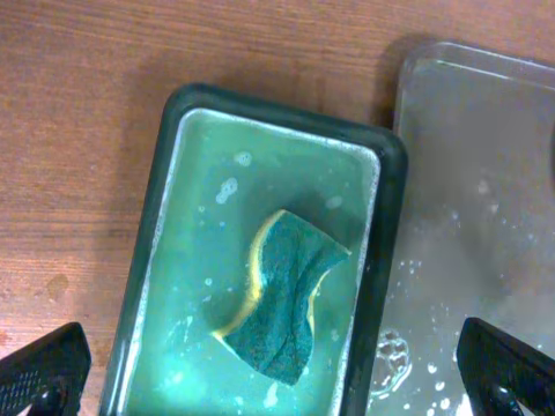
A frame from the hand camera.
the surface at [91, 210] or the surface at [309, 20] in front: surface at [91, 210]
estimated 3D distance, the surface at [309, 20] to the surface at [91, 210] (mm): 247
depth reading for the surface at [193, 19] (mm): 318
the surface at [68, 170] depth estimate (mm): 291
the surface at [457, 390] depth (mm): 332
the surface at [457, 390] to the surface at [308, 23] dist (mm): 353
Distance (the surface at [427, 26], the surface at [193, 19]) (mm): 218
